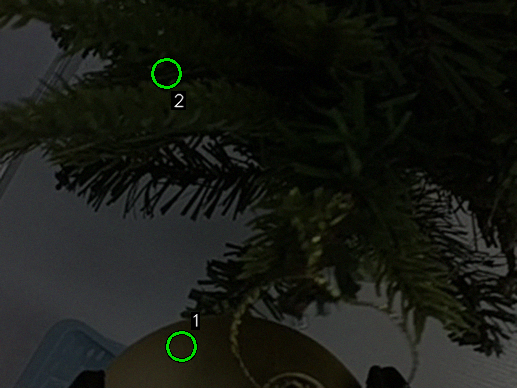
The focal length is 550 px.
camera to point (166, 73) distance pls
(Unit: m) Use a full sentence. Looking through the camera, point (166, 73) is about 0.102 meters away.
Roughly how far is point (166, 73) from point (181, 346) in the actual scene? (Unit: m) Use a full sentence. In the real scene, point (166, 73) and point (181, 346) are separated by 0.050 meters, point to point.
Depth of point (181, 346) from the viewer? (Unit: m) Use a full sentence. Seen from the camera, point (181, 346) lies at a depth of 0.087 meters.
